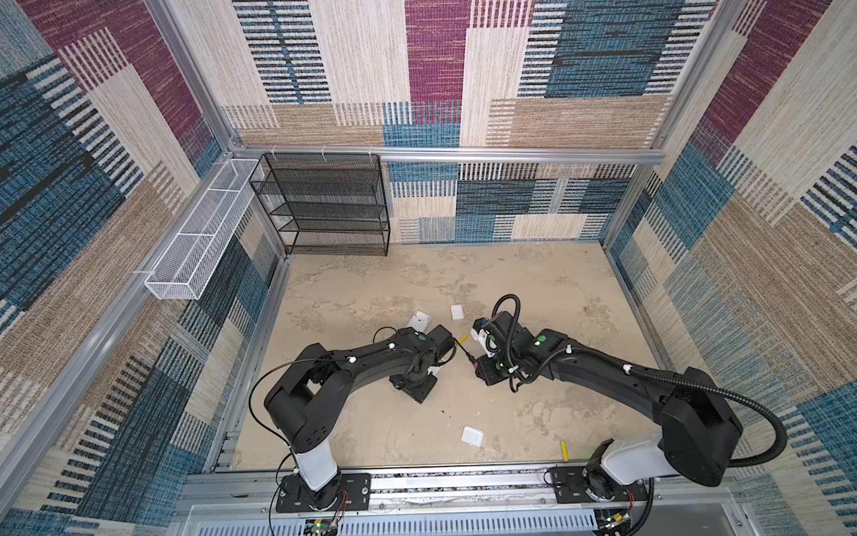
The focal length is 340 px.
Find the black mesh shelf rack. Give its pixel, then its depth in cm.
(320, 205), 112.5 cm
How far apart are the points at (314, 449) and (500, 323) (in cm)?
38.7
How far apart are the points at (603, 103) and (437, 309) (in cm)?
72.3
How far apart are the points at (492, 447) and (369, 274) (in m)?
0.651
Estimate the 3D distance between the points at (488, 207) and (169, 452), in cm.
106.9
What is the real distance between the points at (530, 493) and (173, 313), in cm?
88.2
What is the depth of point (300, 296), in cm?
109.9
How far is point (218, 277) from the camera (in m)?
0.901
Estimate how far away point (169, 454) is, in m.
0.726
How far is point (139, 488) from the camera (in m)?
0.649
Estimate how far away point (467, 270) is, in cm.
116.8
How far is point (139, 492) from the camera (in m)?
0.651
